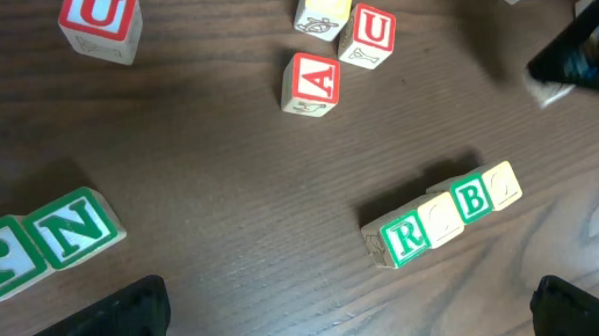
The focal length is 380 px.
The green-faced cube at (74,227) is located 14.8 centimeters from the end effector's fingertips.
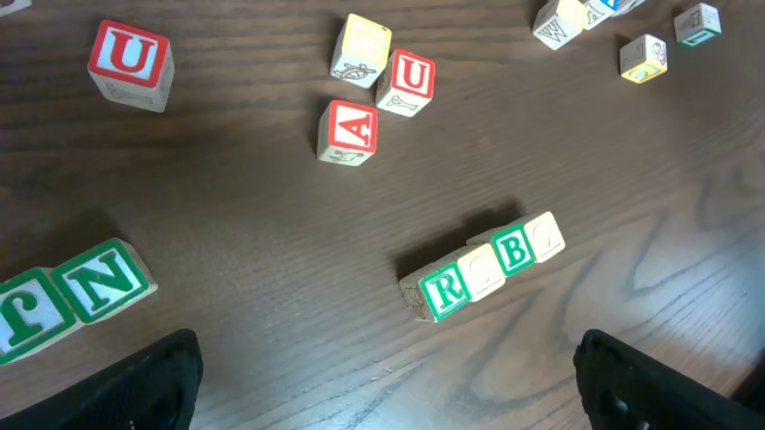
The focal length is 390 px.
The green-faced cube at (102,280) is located 14.9 centimeters from the end effector's fingertips.
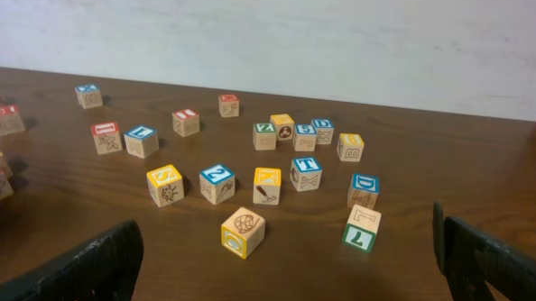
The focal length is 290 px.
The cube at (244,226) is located 18.6 centimeters from the end effector's fingertips.
